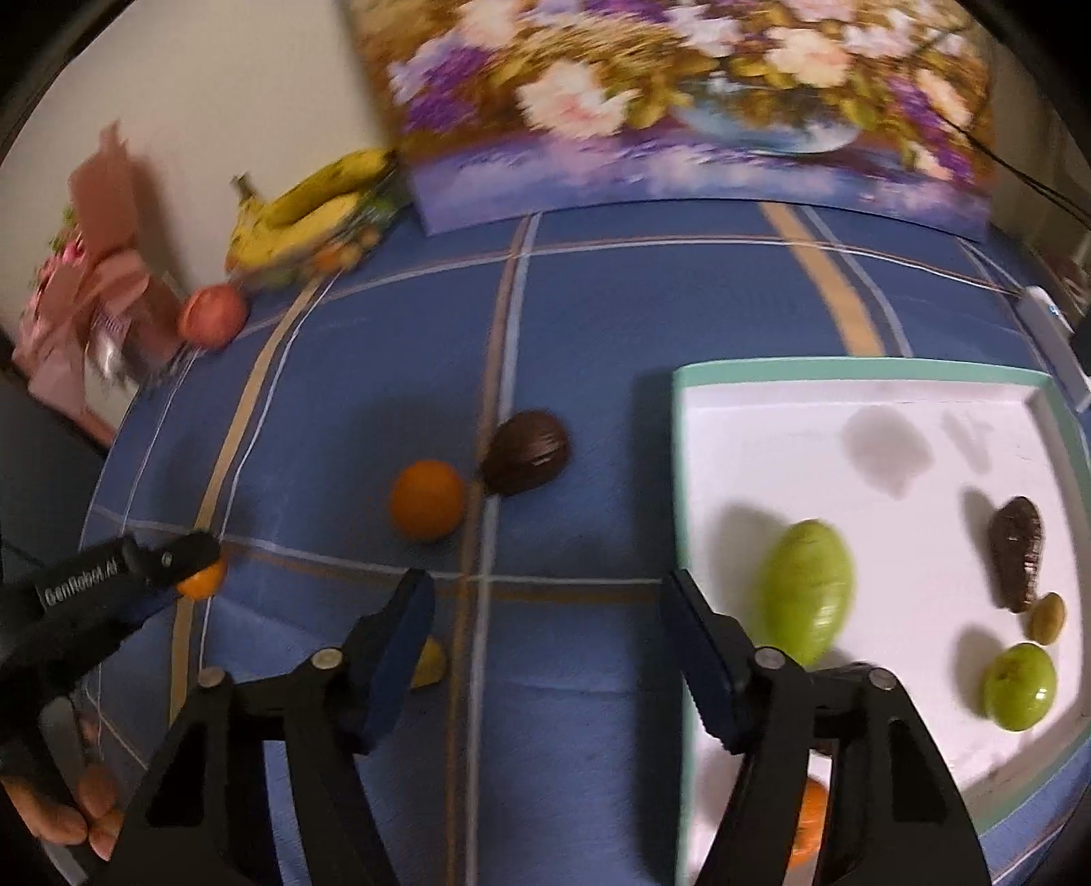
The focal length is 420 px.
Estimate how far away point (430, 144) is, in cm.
25.6
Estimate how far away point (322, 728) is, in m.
0.054
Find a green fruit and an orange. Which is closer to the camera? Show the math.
Green fruit: pixel (804, 583), depth ≈ 11.1 cm
Orange: pixel (429, 490), depth ≈ 16.8 cm
Compare the depths: 11.1 < 16.8
Answer: green fruit
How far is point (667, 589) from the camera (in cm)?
10.5
